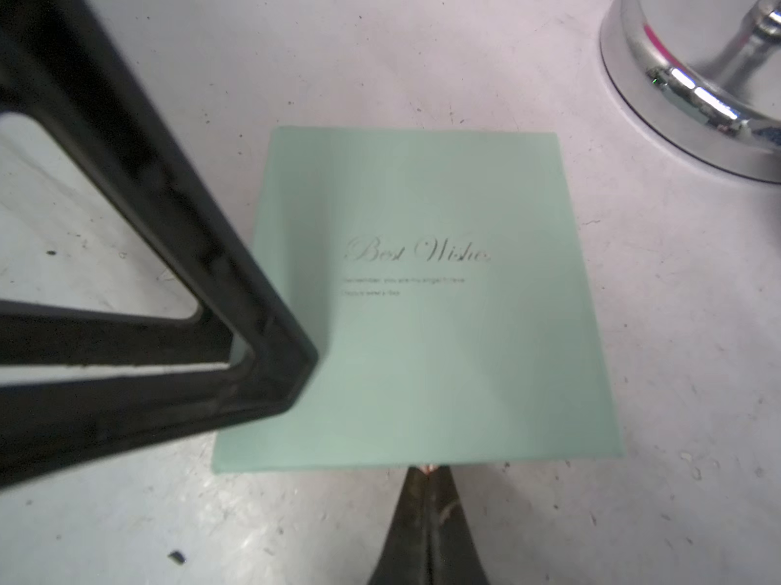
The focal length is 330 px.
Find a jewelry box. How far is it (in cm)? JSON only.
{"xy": [416, 328], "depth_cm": 8.7}
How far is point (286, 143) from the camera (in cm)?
10.8
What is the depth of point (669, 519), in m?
0.104
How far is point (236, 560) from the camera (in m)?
0.091
